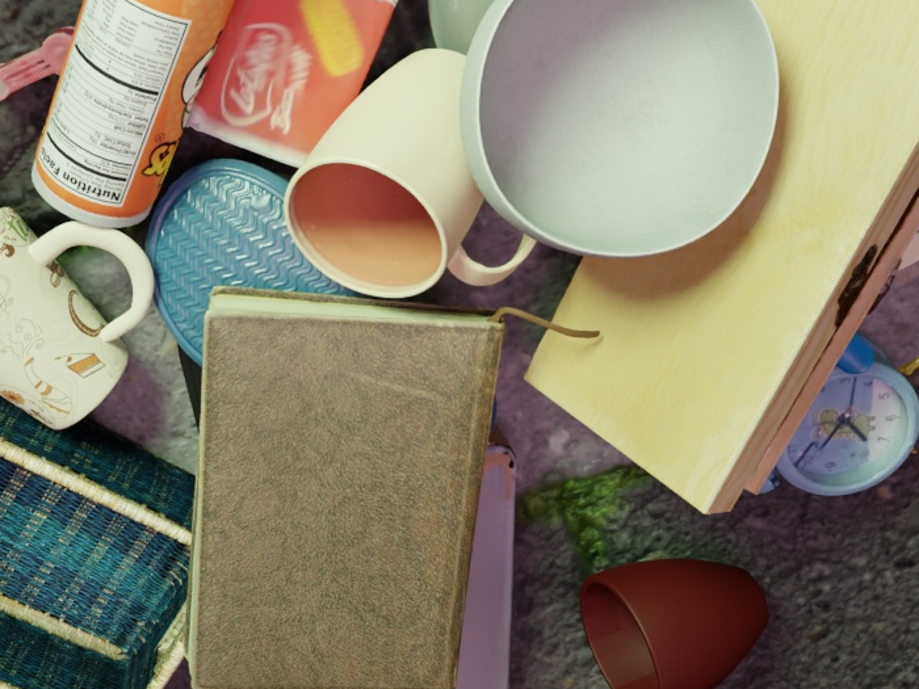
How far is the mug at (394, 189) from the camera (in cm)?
57.2
